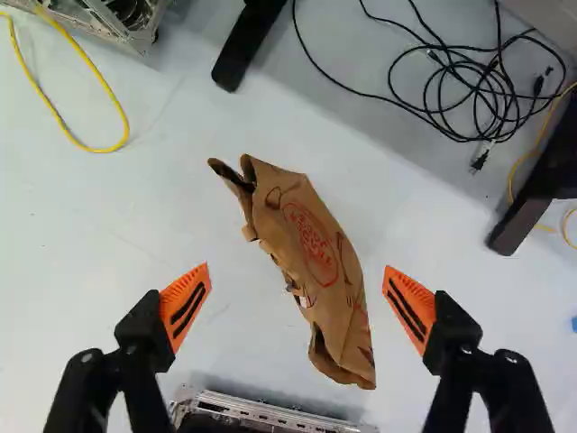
Question: The brown paper bag at 315,262 and the surface at 388,329: distance?
1) 0.388 meters 2) 0.181 meters 3) 1.795 meters 4) 0.835 meters
Answer: 1

Question: checking depth order, the surface at 105,156 or the brown paper bag at 315,262 nearer the camera?
1) the surface at 105,156 2) the brown paper bag at 315,262
Answer: 2

Question: Need depth of the surface at 126,276 from the camera.
1) 0.394 meters 2) 0.256 meters 3) 0.608 meters 4) 0.937 meters
Answer: 3

Question: What's the z-distance of the surface at 204,106 from the camera?
1) 0.583 meters 2) 0.836 meters
Answer: 1

Question: Camera-to-surface at 62,310 range?
1) 0.614 meters 2) 1.236 meters
Answer: 1

Question: how far away is the surface at 525,404 from the camera in this shot
1) 0.117 meters 2) 0.080 meters
Answer: 2

